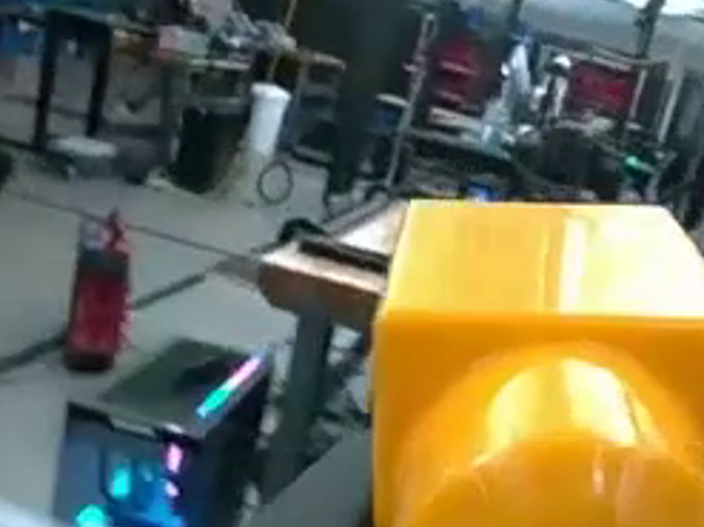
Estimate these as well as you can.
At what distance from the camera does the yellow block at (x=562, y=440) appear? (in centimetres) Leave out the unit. 5.7
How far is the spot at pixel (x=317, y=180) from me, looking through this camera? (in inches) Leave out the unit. 208.4
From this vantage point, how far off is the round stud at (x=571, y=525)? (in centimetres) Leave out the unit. 5.6
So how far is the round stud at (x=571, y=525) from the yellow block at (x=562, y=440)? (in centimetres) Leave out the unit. 0.5
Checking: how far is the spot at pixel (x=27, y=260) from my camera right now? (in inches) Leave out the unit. 160.5
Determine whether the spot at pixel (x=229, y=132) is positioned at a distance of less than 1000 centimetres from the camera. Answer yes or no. yes
